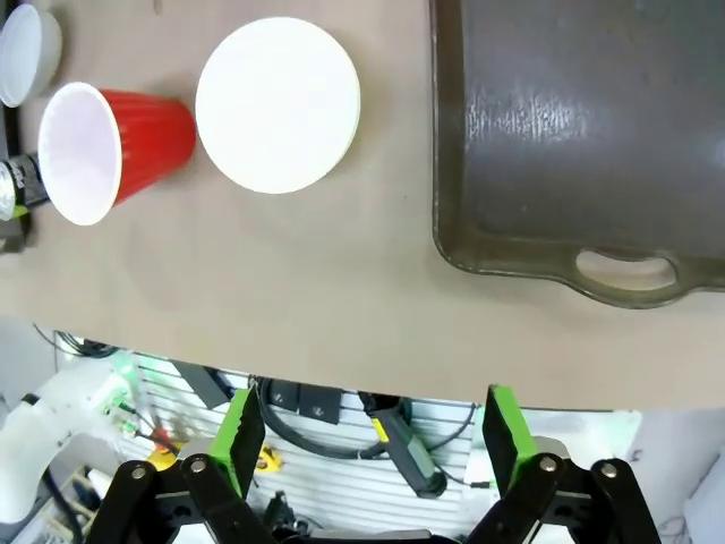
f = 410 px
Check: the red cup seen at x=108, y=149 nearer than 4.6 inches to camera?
no

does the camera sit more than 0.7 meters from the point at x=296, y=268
no

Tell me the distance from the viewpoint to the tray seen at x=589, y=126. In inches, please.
9.1 inches

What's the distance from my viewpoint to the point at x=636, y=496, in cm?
7.4 centimeters

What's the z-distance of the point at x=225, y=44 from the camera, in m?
0.224 meters

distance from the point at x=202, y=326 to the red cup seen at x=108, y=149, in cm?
21.4 centimeters

